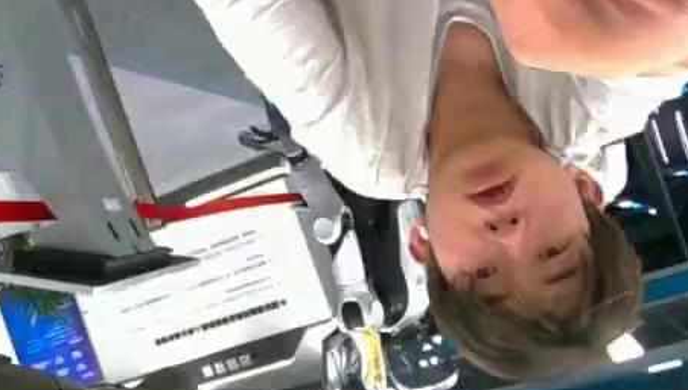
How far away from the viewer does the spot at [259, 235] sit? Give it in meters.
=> 6.640 m
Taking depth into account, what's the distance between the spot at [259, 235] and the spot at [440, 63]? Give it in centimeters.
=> 607.9 cm
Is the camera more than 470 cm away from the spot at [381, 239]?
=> no
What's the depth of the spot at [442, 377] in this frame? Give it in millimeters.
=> 2100 mm
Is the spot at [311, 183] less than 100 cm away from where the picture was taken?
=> no
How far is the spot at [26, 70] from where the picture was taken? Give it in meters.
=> 1.358 m
